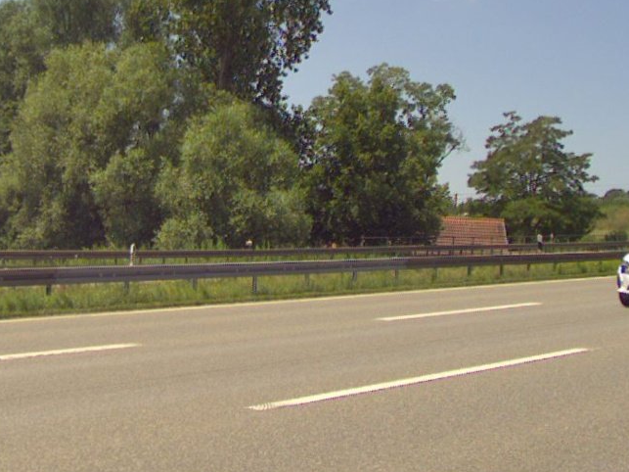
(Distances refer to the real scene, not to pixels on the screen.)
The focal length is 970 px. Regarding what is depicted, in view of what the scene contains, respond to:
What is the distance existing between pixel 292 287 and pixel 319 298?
1.65 metres

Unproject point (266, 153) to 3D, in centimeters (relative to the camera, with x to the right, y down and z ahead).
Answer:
(-267, -436, 5378)

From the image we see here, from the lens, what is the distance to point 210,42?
63470mm

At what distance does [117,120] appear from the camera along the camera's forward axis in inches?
2082

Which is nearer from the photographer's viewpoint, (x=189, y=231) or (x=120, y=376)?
(x=120, y=376)

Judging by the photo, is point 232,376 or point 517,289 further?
point 517,289

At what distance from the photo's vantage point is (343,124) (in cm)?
6751

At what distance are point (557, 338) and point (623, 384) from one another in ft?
13.8

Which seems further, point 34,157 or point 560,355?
point 34,157

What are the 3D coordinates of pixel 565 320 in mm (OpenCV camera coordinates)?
(3943, 1318, 17306)

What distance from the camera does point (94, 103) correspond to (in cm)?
5358

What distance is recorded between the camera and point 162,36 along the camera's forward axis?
63530mm

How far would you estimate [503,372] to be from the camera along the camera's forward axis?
430 inches

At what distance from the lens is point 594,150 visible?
8245cm

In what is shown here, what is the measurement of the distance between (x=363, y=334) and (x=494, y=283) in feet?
47.9

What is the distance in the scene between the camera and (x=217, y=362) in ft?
35.5

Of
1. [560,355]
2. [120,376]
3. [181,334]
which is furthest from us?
[181,334]

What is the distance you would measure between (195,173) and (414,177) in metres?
20.2

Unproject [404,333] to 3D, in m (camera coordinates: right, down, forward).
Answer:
(1.21, 1.33, 14.50)

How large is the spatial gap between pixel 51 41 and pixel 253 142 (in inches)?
725

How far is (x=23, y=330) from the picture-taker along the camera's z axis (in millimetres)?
13534

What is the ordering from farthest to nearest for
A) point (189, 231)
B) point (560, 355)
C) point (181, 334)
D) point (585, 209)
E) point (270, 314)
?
1. point (585, 209)
2. point (189, 231)
3. point (270, 314)
4. point (181, 334)
5. point (560, 355)

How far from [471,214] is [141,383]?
239 feet
